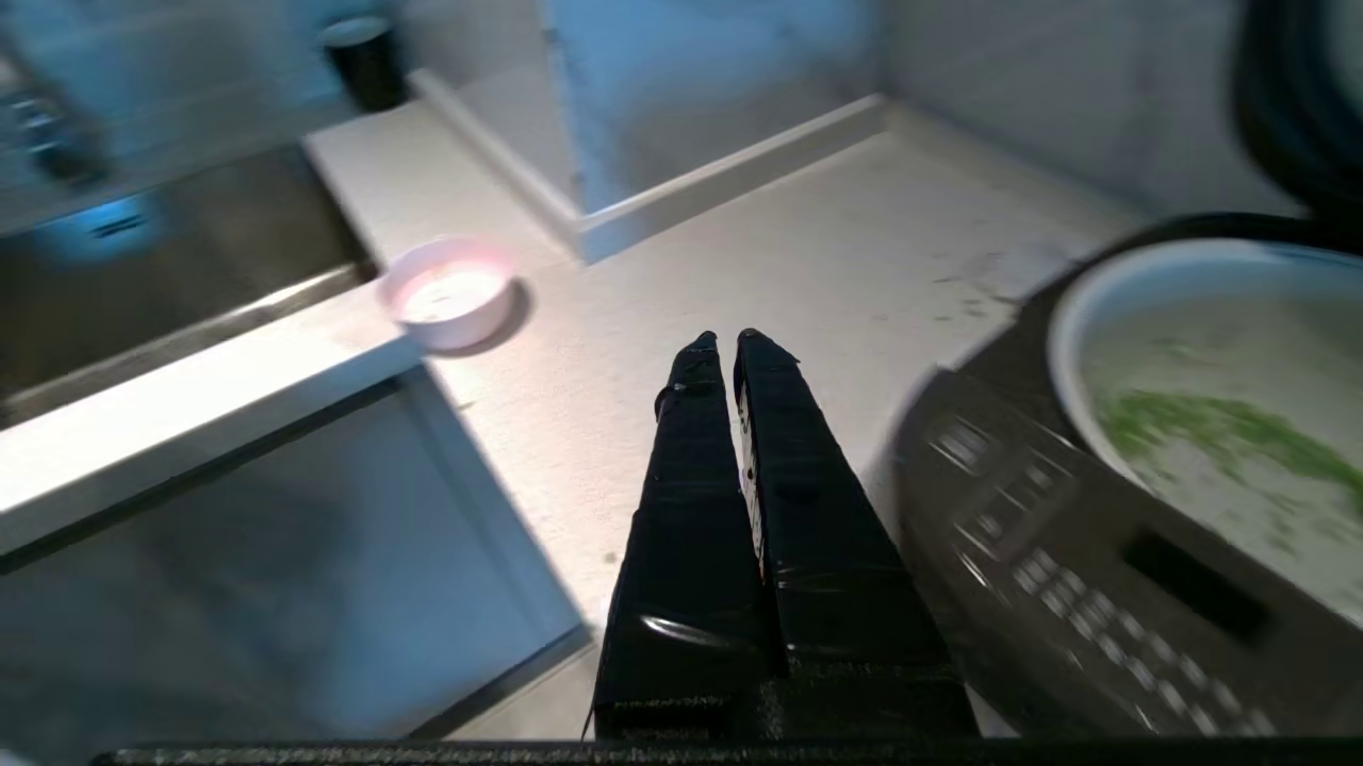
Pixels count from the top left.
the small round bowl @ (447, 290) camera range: 66.0 centimeters.
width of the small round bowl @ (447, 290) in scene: 11.8 centimeters.
